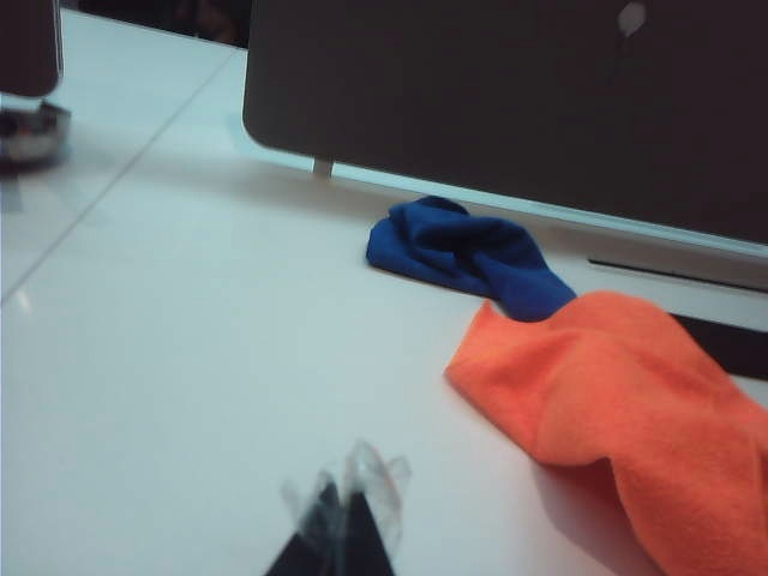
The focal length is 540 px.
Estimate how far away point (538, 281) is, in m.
0.494
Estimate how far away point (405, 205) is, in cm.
54.9
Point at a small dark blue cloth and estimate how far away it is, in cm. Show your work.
Pixel: (430, 240)
Opposite edges: (464, 289), (491, 217)
Apparent size = sqrt((491 - 464)^2 + (289 - 217)^2) = 77 px
Real size: about 7.6 cm
Distance from the camera = focal length * real size / apparent size = 540 * 7.6 / 77 = 53.3 cm
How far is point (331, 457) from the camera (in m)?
0.302
